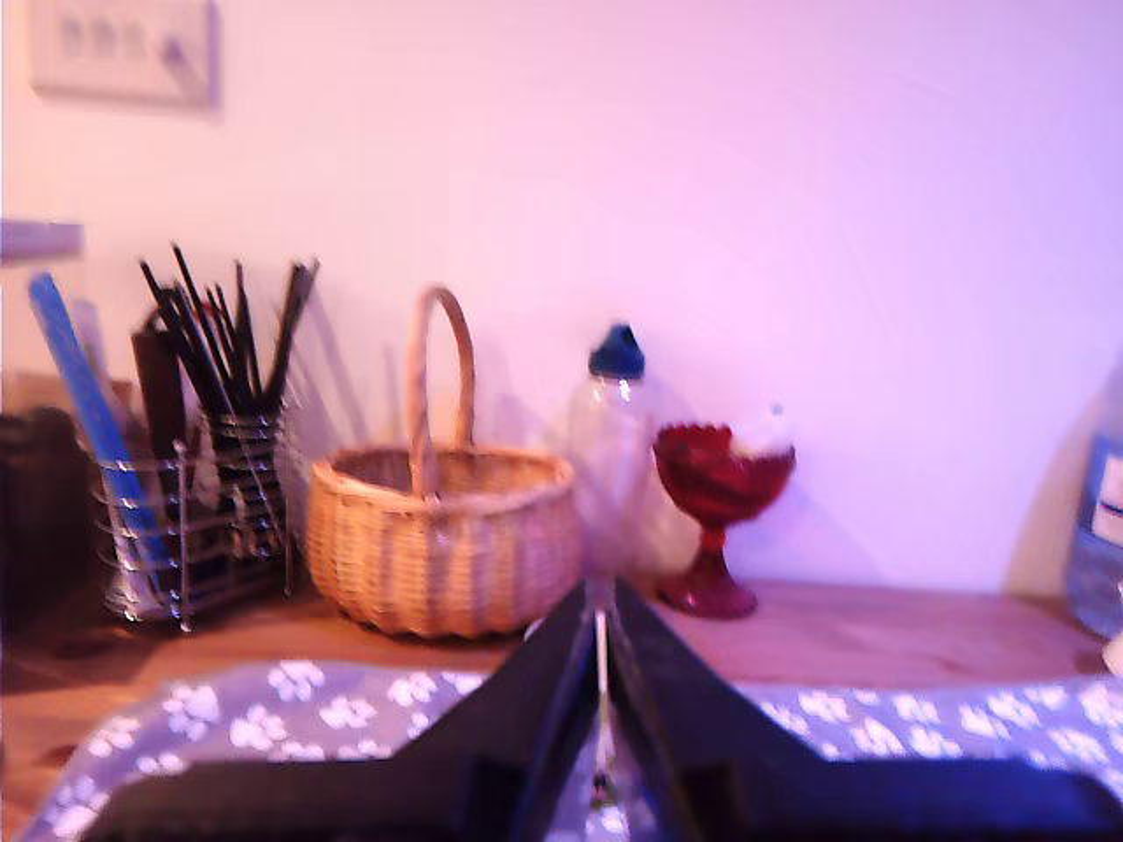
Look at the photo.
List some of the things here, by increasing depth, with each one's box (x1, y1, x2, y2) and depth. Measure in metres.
1. purple floral cloth: [21, 661, 1123, 842]; 0.501 m
2. blue plastic stick: [30, 272, 168, 595]; 0.547 m
3. wicker basket: [307, 288, 579, 637]; 0.565 m
4. black chopstick: [140, 260, 218, 412]; 0.613 m
5. metal wire utensil holder: [93, 416, 302, 633]; 0.618 m
6. black chopstick: [167, 286, 232, 416]; 0.620 m
7. black chopstick: [207, 286, 254, 414]; 0.637 m
8. black chopstick: [216, 286, 260, 412]; 0.641 m
9. white light switch: [28, 0, 218, 107]; 0.650 m
10. black chopstick: [235, 261, 263, 403]; 0.655 m
11. red glass goblet: [654, 425, 795, 619]; 0.662 m
12. black chopstick: [263, 260, 319, 412]; 0.678 m
13. clear plastic bottle: [569, 325, 654, 575]; 0.736 m

